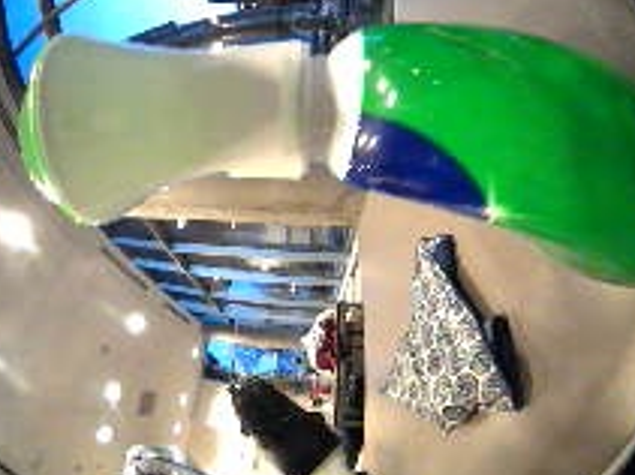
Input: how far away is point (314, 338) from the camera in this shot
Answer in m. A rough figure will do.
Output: about 1.90 meters
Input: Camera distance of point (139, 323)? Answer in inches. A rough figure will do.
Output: about 148 inches
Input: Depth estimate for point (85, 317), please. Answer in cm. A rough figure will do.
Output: about 248 centimeters
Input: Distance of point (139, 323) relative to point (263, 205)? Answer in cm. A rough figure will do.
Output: about 430 centimeters
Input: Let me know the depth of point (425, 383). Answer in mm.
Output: about 306 millimeters
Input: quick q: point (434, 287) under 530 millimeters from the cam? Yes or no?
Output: yes
